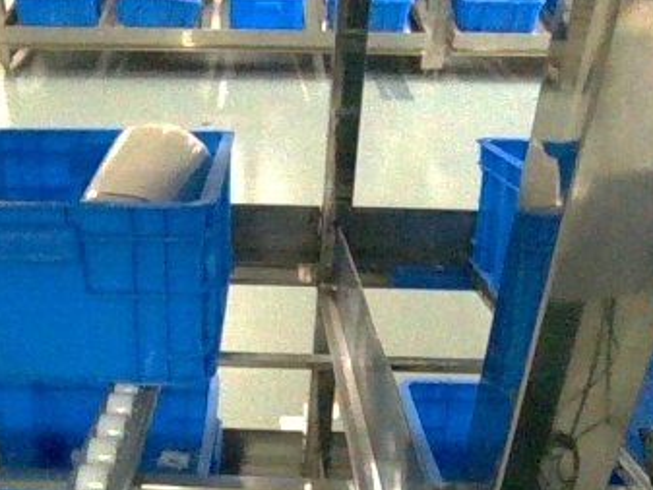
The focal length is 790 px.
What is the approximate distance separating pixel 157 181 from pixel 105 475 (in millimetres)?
393

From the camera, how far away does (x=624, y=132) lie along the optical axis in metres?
0.21

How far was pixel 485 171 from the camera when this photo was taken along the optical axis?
3.297 feet

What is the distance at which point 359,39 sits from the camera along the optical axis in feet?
3.06

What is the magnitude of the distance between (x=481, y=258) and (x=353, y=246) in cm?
16.3

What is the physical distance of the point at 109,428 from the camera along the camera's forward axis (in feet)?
1.99

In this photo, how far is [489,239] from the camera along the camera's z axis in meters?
0.99

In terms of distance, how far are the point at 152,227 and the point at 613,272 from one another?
44.4cm

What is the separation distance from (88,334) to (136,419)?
0.08 meters

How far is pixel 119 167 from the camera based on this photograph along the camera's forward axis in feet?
2.93

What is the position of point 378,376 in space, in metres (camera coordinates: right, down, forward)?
(0.042, 0.108, 0.645)

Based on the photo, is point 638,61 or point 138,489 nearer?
point 638,61

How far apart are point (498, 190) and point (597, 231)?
29.85 inches

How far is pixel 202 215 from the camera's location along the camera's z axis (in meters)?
0.62

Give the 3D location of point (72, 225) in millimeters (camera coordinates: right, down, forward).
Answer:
(-200, -15, 599)

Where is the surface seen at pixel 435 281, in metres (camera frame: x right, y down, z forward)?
(0.139, 0.049, 1.039)

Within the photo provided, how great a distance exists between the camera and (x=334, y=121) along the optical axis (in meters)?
0.96

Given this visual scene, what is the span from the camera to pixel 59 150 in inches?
38.61

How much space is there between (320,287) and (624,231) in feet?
2.52
